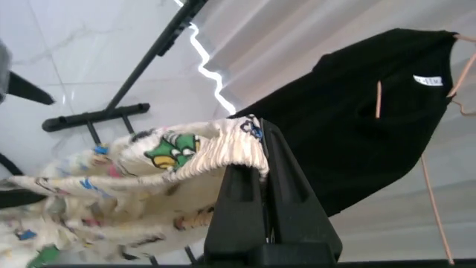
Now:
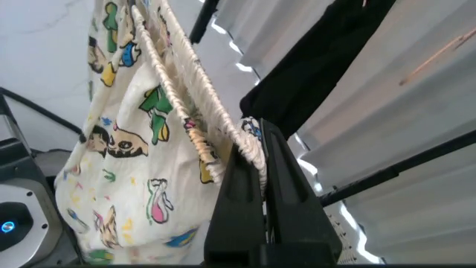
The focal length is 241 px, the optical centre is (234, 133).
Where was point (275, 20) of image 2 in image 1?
[252, 31]
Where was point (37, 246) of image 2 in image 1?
out of view
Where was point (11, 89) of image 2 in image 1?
out of view
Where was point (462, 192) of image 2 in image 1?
[402, 242]
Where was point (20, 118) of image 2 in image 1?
out of view
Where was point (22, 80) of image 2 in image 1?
out of view
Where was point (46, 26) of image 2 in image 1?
out of view
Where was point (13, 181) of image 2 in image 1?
out of view
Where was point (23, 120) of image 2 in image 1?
out of view
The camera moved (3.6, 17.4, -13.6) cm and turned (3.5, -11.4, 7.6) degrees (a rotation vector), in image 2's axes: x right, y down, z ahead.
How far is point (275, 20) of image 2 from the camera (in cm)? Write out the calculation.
Same point in image 1: (252, 31)
Lens distortion: small
Without the rotation = (252, 31) rotated by (-3.5, 11.4, -7.6) degrees = (287, 41)
Disparity in y = 41 - 20 = 21 px
Pixels from centre = 41 - 133 = -92 px
Depth = (focal length * move down - pixels from centre * move ahead) / disparity = (241 * 17.4 - (-92) * (-13.6)) / 21 = (4193.4 - 1251.2) / 21 = 2942.2 / 21 = 140.1 cm
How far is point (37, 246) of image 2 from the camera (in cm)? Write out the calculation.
Same point in image 1: out of view, so can't triangulate
Depth ~ 36.3 cm
